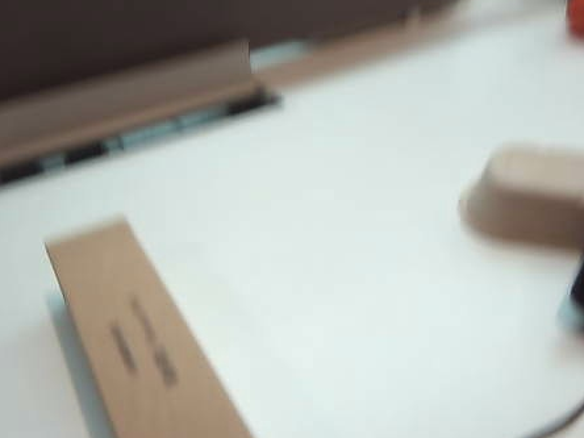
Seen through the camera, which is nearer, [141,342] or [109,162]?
[141,342]

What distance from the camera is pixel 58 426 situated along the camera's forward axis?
0.396 meters

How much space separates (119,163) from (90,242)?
24.5 centimetres

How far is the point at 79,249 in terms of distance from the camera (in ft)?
1.475

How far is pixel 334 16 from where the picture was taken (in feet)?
3.000

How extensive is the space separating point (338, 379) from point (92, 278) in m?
0.190

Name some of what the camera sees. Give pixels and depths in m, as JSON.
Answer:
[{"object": "box", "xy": [157, 374], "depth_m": 0.348}]

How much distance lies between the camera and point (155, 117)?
2.541 ft

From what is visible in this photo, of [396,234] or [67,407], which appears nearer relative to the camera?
[67,407]

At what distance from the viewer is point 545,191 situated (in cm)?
51.8

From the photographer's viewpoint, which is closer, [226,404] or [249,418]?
[226,404]

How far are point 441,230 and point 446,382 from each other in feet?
0.573

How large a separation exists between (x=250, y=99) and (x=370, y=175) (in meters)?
0.245

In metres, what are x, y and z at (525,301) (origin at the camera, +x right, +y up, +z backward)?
(0.182, -0.065, -0.478)

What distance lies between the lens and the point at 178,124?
75.3 centimetres

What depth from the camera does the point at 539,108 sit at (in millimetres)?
738

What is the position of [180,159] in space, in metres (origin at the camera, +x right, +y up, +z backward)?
(-0.128, 0.068, -0.682)

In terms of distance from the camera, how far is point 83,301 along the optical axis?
40.2cm
